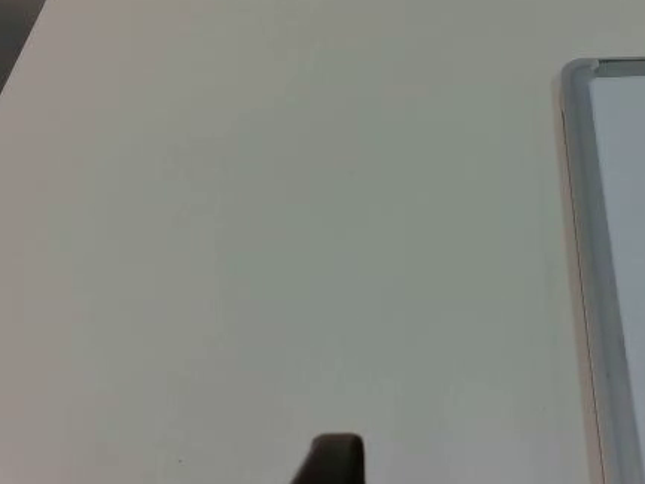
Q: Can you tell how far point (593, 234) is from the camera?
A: It's about 49.8 centimeters away.
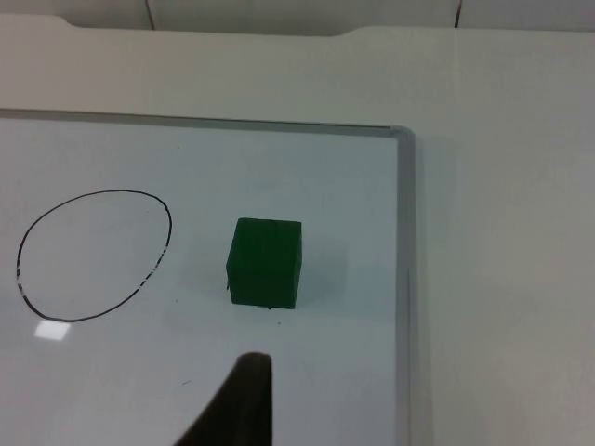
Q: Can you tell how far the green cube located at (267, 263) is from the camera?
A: It's about 39.5 centimeters away.
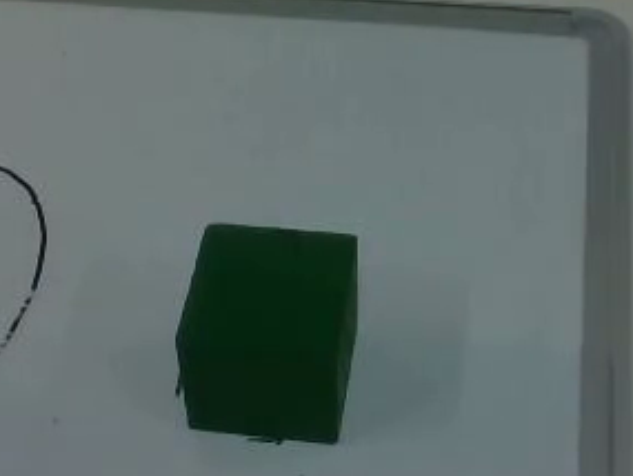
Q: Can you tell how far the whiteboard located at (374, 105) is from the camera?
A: It's about 53.8 centimeters away.
